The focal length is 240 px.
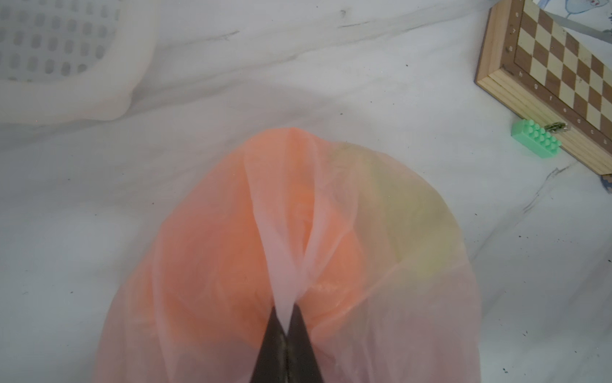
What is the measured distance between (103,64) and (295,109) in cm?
15.5

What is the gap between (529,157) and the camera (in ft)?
1.082

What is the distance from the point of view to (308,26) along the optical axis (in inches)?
9.27

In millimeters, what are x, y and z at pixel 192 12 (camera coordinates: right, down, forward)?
(-97, -143, 195)

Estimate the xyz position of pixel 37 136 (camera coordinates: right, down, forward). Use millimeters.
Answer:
(-183, -35, 149)

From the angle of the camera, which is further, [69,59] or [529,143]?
[529,143]

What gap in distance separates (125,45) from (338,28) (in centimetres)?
21.8

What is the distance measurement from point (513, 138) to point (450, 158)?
110 mm

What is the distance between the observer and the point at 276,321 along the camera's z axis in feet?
0.275

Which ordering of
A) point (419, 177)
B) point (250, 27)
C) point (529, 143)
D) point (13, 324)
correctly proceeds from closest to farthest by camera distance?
point (13, 324) < point (250, 27) < point (419, 177) < point (529, 143)

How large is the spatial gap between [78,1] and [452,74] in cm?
36.6

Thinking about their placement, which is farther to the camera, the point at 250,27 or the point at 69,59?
the point at 250,27

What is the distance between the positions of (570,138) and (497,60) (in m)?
0.147

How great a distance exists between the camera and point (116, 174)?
165 mm

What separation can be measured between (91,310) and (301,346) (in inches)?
6.47

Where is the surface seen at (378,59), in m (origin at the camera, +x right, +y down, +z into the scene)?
(0.076, -0.132, 0.262)

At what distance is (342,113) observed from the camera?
0.238m

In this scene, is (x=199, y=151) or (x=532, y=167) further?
(x=532, y=167)

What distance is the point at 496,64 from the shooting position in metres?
0.290

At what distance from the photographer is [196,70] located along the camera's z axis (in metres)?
0.192

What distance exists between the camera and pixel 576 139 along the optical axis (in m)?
0.335

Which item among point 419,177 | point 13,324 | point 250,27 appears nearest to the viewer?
point 13,324

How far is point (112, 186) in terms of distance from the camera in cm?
16.3
